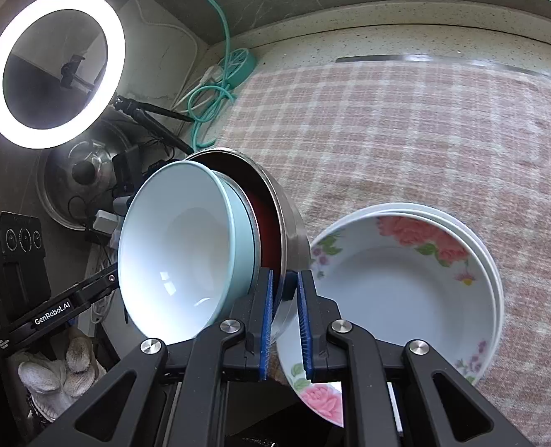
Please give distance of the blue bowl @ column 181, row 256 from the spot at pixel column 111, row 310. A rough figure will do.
It's about 59 centimeters.
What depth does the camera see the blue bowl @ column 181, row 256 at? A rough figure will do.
Around 17 centimeters.
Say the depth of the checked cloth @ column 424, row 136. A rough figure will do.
I'd say 22 centimeters.
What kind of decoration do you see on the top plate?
It has pink and red flowers with green leaves around its edge.
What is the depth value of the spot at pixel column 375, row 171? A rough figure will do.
Estimated at 25 centimeters.
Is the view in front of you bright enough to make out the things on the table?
Yes, the table is well lit and the things on it are easy to make out.
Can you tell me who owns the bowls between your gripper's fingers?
No, I can't tell who owns them just from looking at the photo.
